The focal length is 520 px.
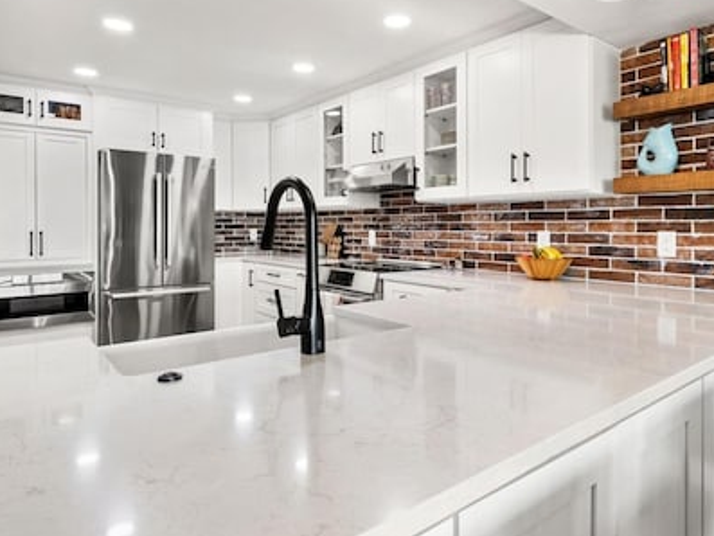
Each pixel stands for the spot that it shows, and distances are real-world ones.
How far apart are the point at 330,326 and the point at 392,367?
2.27 feet

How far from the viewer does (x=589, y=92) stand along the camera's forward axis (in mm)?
2419

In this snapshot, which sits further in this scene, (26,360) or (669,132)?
(669,132)

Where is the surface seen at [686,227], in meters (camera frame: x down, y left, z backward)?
(-0.19, -1.54, -2.33)

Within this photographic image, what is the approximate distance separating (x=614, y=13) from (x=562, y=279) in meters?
1.33

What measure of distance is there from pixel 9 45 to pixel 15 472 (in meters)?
3.47

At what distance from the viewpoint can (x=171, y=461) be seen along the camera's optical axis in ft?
2.25

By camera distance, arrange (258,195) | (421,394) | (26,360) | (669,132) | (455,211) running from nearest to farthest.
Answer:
(421,394)
(26,360)
(669,132)
(455,211)
(258,195)

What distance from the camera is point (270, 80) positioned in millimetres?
3920

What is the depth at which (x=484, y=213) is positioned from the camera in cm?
335

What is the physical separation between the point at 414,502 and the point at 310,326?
0.64 metres

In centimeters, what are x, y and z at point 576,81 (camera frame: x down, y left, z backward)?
(-92, -109, -246)

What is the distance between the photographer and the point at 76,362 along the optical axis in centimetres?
117

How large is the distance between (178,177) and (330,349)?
3432 millimetres

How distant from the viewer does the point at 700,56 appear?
7.05ft

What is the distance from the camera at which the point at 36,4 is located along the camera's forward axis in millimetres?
2626

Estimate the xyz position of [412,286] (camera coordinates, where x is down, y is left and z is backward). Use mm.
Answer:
(105, -330, -3002)

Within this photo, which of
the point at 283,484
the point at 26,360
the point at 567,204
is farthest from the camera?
the point at 567,204

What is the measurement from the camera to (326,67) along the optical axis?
362 cm

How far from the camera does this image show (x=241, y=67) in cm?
362

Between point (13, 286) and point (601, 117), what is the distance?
385cm

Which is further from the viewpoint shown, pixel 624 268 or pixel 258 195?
pixel 258 195

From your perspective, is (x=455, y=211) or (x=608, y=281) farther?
(x=455, y=211)
